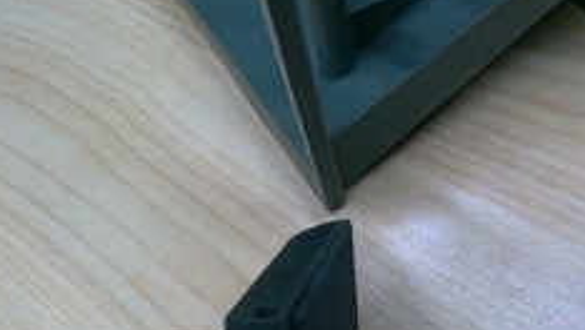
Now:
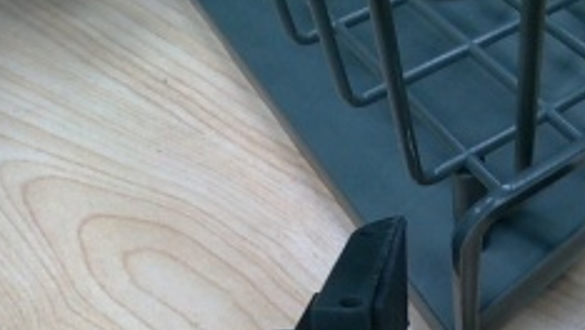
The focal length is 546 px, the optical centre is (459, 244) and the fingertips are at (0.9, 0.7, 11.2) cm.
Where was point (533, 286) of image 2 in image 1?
[394, 111]
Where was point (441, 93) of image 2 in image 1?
out of view
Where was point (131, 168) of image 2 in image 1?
out of view
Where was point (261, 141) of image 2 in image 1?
out of view
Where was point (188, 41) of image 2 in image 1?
out of view
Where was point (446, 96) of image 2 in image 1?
out of view
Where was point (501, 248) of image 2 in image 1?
[366, 73]
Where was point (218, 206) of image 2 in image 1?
[78, 51]
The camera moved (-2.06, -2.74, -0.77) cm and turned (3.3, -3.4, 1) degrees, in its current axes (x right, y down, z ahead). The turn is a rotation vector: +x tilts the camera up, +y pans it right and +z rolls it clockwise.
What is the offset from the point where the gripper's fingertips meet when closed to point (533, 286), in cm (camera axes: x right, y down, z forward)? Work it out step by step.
In image 1: (394, 111)
Lens distortion: small
With the camera's turn undone = (394, 111) rotated by (-3.3, 3.4, -1) degrees = (425, 145)
Disparity in y = 145 - 286 = -141 px
Pixels from centre = 145 - 244 = -99 px
Depth = (focal length * move down - pixels from centre * move ahead) / disparity = (546 * (-2.74) - (-99) * (-0.77)) / (-141) = (-1496.04 - 76.23) / (-141) = -1572.27 / (-141) = 11.2 cm
Right of the camera = (x - centre x) * depth / focal length = (533 - 459) * 11.2 / 546 = 1.5 cm
Down from the camera = (y - centre y) * depth / focal length = (286 - 244) * 11.2 / 546 = 0.9 cm
From the fingertips = (right, down, depth) - fingertips = (1.5, 0.9, 11.2) - (0.9, 0.7, 11.2) = (0.6, 0.2, 0.0) cm
Would closing now pinch that exact spot? yes
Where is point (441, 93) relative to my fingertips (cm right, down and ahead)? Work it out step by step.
In image 1: out of view, so can't triangulate
Estimated depth: about 15.0 cm
Right of the camera = (x - centre x) * depth / focal length = (441 - 459) * 15.0 / 546 = -0.5 cm
Down from the camera = (y - centre y) * depth / focal length = (93 - 244) * 15.0 / 546 = -4.1 cm
From the fingertips = (right, down, depth) - fingertips = (-0.5, -4.1, 15.0) - (0.9, 0.7, 11.2) = (-1.4, -4.8, 3.8) cm
Would closing now pinch that exact spot? no
